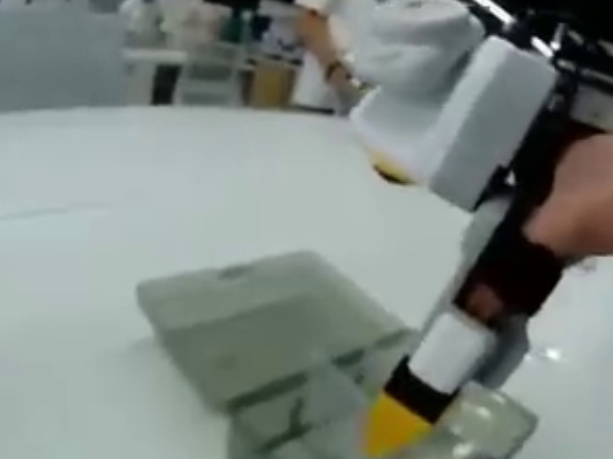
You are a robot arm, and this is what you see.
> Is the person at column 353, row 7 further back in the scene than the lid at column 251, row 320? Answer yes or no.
yes
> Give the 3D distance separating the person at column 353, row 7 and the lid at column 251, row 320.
160.7 centimeters
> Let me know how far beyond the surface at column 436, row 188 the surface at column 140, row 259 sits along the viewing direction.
25.7 centimeters
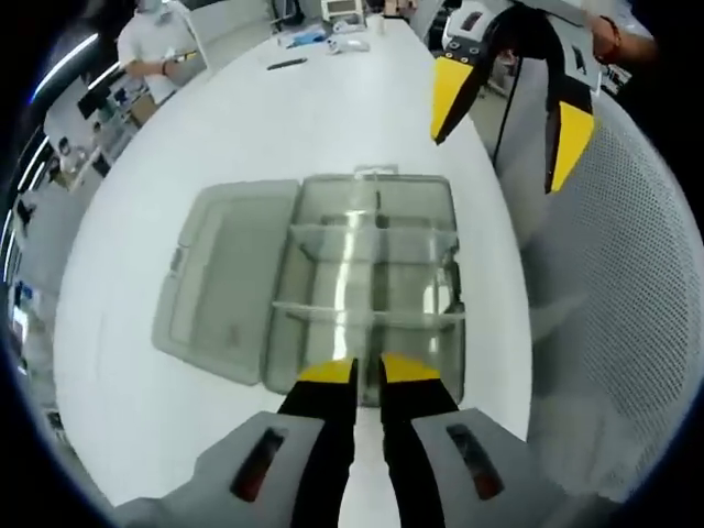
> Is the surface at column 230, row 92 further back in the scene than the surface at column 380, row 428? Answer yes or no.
yes
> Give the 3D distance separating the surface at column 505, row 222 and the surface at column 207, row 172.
39.5 centimeters
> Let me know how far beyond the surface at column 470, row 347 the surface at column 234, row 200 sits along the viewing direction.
3.4 centimeters
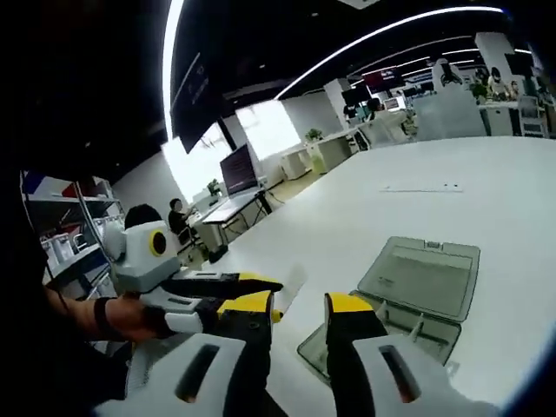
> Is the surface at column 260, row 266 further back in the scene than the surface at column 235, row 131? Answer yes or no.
no
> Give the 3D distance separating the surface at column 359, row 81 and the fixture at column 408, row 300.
673.6 centimeters
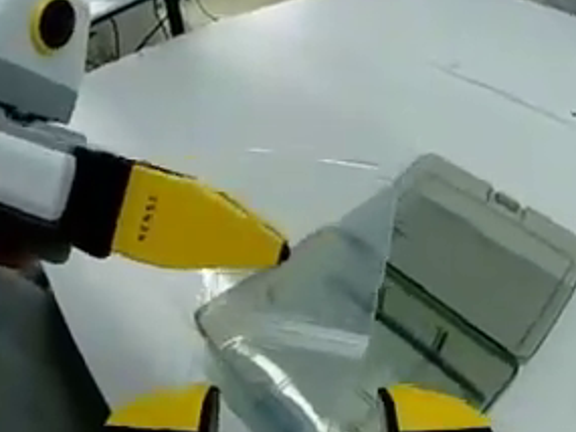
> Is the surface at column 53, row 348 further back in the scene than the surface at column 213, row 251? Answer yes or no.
yes
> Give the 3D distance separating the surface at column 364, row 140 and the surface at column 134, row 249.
37.3 centimeters
